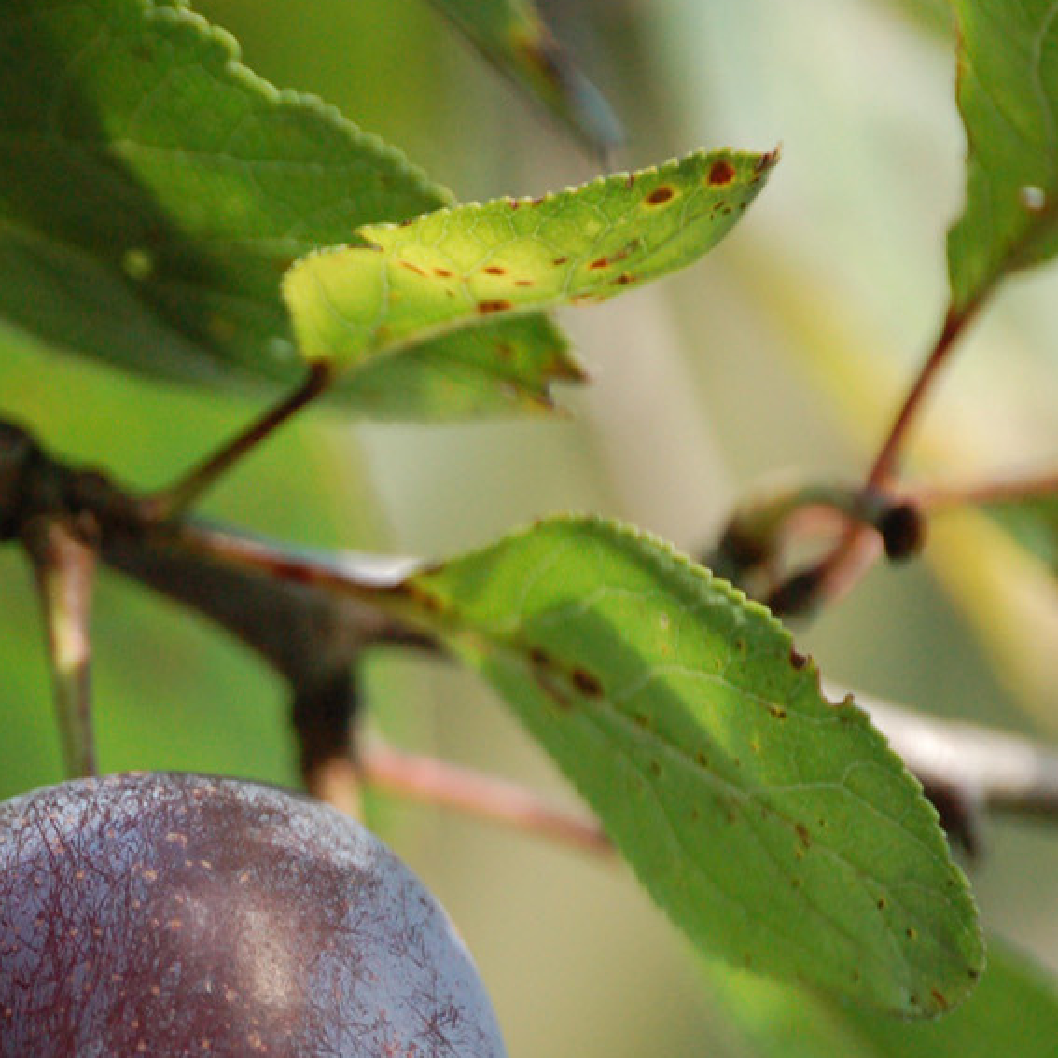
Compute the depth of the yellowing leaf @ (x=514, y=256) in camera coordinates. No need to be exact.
about 13 cm

